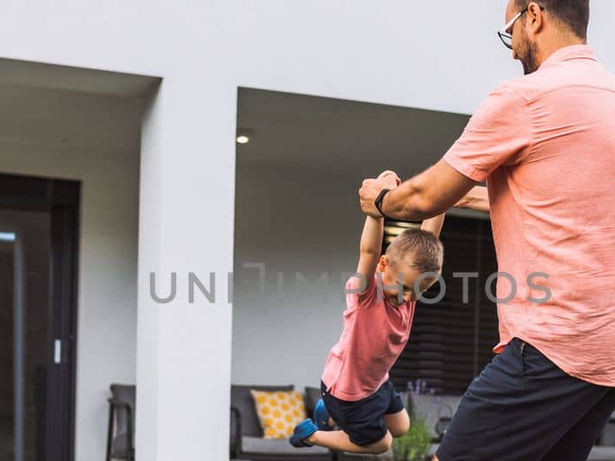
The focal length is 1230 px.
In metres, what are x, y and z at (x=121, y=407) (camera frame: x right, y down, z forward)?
(-1.40, 1.34, 9.31)

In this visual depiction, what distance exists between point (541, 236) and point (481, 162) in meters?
0.25

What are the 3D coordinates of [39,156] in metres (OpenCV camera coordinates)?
(-2.05, -0.57, 9.57)

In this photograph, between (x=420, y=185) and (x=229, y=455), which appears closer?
(x=420, y=185)

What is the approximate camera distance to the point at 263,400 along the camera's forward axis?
9.73m

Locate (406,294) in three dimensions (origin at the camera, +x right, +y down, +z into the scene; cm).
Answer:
(39, 26, 488)

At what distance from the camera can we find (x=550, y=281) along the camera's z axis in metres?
3.17

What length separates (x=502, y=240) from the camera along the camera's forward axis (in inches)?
132

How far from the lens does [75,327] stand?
9571mm

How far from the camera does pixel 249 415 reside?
975 centimetres

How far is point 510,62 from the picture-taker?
7.98 meters

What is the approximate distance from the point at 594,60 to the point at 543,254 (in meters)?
0.56

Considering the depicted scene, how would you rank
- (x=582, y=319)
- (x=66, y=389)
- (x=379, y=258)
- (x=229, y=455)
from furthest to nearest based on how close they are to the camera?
(x=66, y=389)
(x=229, y=455)
(x=379, y=258)
(x=582, y=319)

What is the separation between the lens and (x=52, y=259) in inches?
379

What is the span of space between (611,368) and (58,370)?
6999 millimetres

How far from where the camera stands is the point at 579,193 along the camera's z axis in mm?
3177

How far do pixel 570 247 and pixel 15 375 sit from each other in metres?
6.99

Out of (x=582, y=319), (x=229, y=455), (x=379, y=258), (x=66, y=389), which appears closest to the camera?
(x=582, y=319)

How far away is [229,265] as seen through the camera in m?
7.30

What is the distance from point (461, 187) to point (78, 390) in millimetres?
6728

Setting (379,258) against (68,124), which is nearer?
(379,258)

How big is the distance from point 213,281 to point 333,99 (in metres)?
1.38

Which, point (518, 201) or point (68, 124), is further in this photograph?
point (68, 124)
